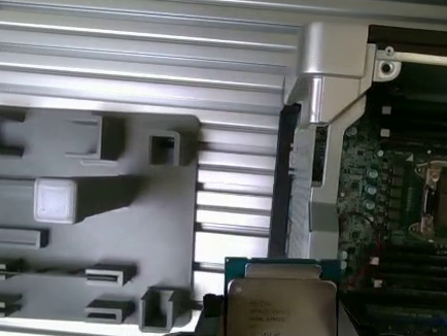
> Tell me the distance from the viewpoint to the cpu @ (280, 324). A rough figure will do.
about 0.14 meters
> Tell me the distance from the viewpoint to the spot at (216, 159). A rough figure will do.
about 0.40 meters
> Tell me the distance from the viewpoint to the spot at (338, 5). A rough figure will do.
about 0.40 meters
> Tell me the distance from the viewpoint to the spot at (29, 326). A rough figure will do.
about 0.41 meters
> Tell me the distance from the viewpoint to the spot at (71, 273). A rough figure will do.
about 0.39 meters
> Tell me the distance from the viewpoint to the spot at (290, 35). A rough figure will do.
about 0.40 meters
